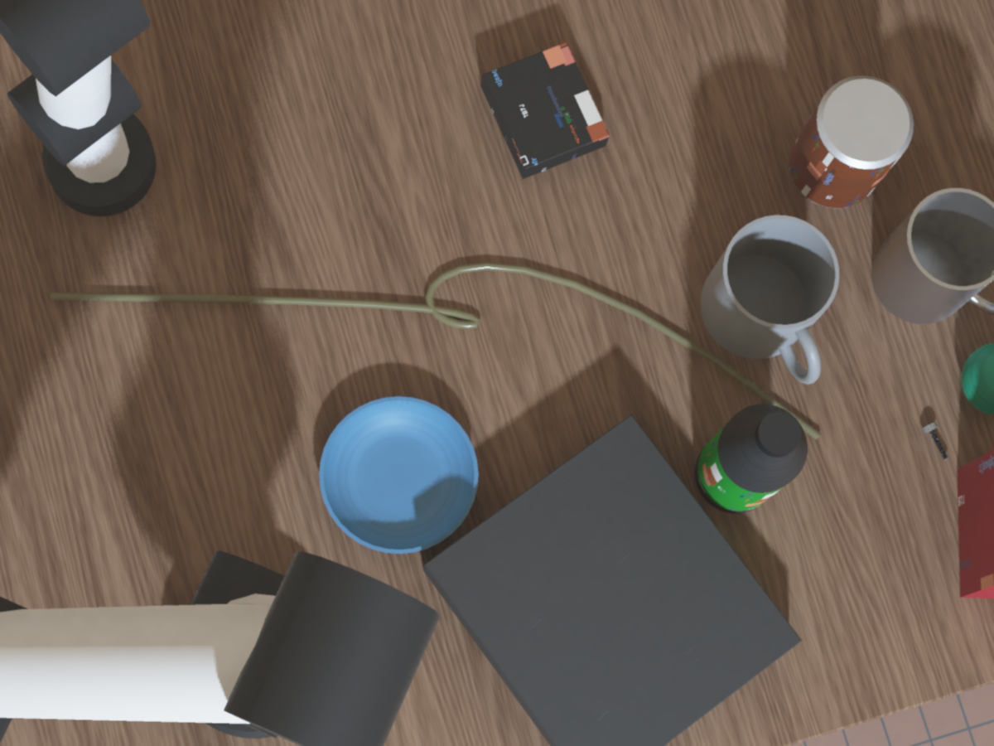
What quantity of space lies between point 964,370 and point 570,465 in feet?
1.05

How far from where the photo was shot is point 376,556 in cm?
151.1

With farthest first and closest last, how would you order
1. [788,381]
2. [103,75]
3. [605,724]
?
[788,381] → [605,724] → [103,75]

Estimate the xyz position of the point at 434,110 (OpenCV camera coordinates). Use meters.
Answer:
(-0.050, -0.210, 1.589)

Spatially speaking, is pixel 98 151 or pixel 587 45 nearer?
pixel 98 151

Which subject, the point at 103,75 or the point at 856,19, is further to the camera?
the point at 856,19

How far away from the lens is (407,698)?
1.49 meters

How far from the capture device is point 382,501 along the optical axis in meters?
1.52

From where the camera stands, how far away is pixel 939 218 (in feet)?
5.10

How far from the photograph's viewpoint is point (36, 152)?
156.1 centimetres

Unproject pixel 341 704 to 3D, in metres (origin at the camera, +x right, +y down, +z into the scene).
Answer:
(-0.086, 0.183, 1.099)

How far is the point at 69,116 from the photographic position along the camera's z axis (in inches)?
52.97

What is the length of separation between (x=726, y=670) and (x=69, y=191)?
615mm

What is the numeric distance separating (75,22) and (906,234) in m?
0.66

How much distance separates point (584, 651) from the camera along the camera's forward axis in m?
1.46

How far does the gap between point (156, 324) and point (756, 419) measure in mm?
474

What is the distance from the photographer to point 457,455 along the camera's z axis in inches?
59.81
